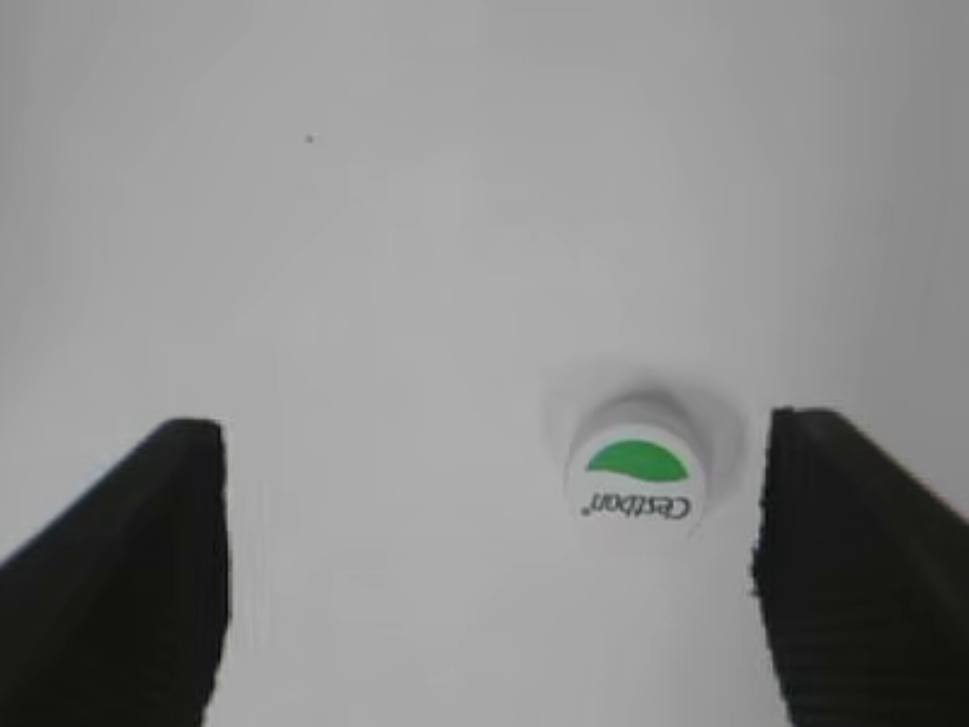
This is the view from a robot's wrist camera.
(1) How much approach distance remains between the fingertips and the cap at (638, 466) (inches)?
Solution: Looks like 4.4 in.
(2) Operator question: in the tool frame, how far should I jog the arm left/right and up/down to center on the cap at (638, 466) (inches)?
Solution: Go 1.2 in to the right and 2.9 in down.
